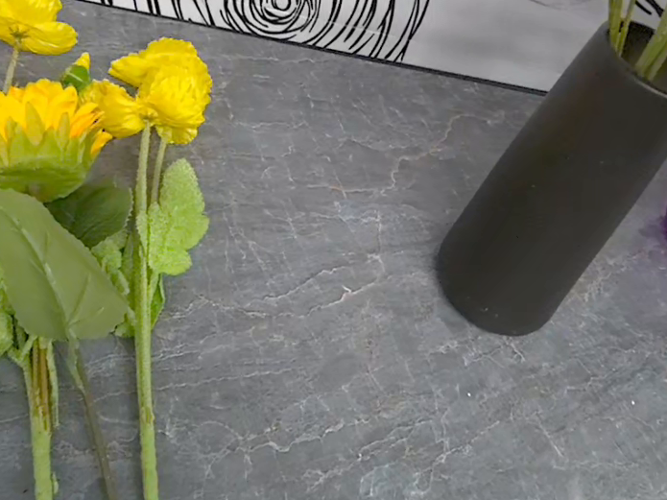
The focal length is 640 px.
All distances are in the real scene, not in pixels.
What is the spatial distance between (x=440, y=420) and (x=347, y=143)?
236 millimetres

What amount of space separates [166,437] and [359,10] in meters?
0.438

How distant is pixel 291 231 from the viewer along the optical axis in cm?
47.9

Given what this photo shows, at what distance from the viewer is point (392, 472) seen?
0.394 m

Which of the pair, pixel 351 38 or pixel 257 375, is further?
pixel 351 38

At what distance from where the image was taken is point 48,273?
36.6 centimetres

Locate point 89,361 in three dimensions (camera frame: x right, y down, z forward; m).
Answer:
(-0.135, 0.057, 0.383)

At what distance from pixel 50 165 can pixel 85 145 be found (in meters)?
0.025

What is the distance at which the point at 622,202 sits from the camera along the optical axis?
368 mm

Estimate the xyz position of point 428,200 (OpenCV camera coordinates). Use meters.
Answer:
(0.082, -0.041, 0.540)

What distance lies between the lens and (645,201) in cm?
63.3

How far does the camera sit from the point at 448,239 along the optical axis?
46.9cm

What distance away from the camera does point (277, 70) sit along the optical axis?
0.583 metres

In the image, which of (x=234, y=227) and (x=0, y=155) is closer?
(x=0, y=155)

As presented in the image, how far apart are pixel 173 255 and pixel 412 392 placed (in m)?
0.173

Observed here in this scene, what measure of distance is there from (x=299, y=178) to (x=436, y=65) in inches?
10.82

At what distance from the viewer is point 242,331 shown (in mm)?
420

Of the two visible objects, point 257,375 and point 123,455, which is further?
point 257,375

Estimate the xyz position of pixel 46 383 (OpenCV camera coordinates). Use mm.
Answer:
(-148, 63, 359)

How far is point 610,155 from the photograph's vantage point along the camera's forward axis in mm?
346

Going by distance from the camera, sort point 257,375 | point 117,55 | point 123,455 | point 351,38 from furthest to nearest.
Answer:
point 351,38 > point 117,55 > point 257,375 > point 123,455

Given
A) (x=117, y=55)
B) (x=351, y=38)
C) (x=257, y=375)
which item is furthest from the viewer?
(x=351, y=38)

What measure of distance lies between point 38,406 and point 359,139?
1.041ft
